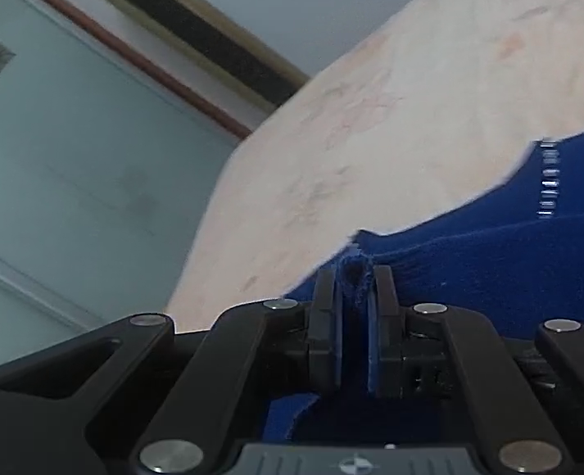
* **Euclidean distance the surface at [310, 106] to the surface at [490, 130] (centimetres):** 38.4
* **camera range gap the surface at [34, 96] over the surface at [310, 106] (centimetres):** 58.7
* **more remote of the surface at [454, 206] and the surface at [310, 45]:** surface at [310, 45]
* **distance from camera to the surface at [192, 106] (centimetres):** 171.3
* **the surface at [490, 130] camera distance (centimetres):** 42.9
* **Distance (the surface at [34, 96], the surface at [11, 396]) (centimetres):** 147.1
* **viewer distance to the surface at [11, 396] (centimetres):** 6.9
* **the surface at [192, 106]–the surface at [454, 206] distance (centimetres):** 139.8
